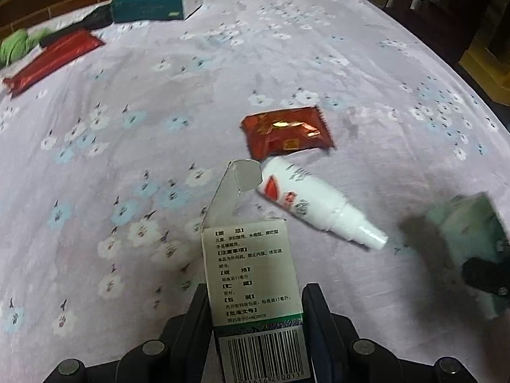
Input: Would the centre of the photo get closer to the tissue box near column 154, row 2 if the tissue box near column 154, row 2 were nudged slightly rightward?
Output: Yes
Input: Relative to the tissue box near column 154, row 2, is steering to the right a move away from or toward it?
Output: Away from
